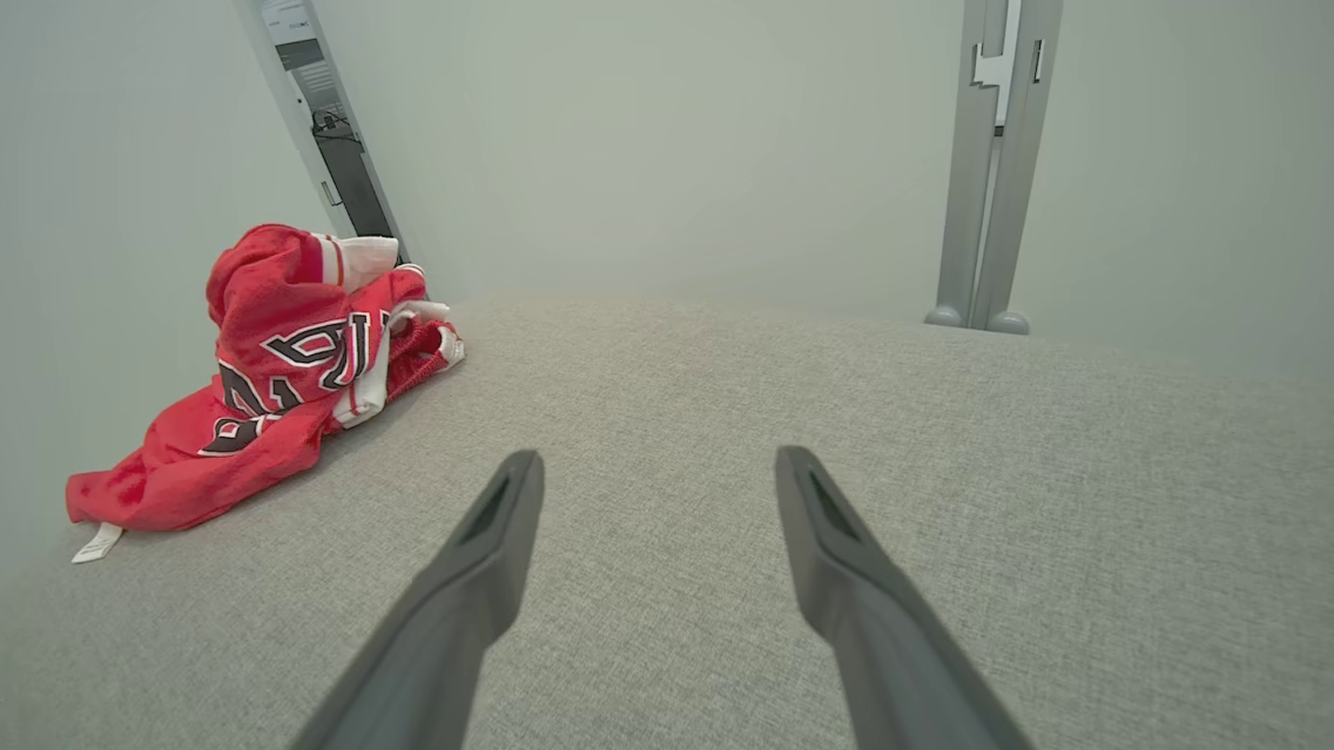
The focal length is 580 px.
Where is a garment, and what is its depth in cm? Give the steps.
Position in the image: (274, 375)
Opposite edges: (64, 499), (400, 264)
Size in pixels = √((400 − 64)² + (499 − 264)²) = 410 px
Physical size ≈ 26.1 cm
Distance from the camera = focal length × physical size / size in pixels = 580 × 26.1 / 410 = 36.9 cm
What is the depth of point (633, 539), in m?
0.247
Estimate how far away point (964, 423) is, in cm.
27.4
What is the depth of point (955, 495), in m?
0.234
